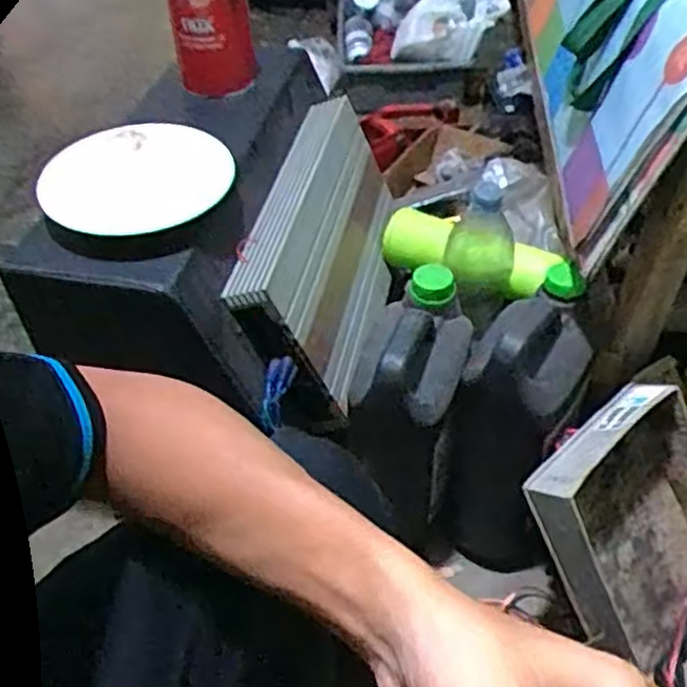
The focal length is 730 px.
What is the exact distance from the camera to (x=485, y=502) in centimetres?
79.9

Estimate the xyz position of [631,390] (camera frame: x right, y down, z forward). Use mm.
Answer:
(309, 50, 783)

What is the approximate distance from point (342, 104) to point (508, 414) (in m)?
0.528

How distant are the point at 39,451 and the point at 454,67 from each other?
1.482 meters

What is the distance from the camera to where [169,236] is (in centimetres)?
71.8

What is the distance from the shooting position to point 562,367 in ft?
2.550

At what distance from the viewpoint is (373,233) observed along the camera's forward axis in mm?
1063

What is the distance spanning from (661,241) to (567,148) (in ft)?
0.603

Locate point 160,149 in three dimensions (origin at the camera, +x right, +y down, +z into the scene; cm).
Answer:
(-20.7, -21.9, 82.5)

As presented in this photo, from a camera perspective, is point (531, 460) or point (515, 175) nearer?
point (531, 460)

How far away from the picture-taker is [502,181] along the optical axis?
3.447 feet

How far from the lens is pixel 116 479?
38.8cm

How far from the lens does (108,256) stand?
726 mm

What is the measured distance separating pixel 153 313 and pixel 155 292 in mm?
43

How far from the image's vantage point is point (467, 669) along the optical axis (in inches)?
10.18

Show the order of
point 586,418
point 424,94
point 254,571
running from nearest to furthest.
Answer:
point 254,571
point 586,418
point 424,94

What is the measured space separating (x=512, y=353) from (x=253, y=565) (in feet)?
1.469

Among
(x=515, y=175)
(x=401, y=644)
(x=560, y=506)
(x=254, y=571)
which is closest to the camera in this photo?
(x=401, y=644)

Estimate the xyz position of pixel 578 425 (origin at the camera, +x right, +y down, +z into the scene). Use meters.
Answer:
(0.256, 0.090, 0.797)

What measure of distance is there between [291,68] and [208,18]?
20.2 centimetres

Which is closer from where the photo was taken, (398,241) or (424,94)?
(398,241)

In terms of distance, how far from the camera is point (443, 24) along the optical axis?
63.21 inches
